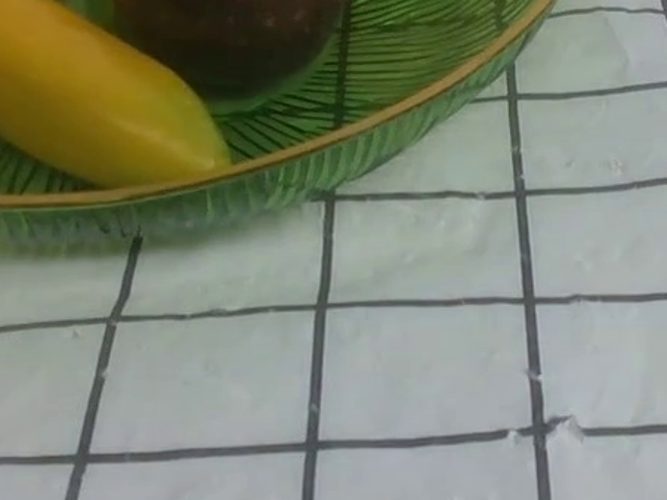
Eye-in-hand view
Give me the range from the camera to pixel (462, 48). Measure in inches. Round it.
About 15 in

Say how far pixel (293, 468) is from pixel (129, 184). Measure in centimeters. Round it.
About 9 cm

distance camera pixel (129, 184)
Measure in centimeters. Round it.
About 33 cm

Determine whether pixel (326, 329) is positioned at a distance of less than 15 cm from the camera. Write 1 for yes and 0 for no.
0

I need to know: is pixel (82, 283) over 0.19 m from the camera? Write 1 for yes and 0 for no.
1

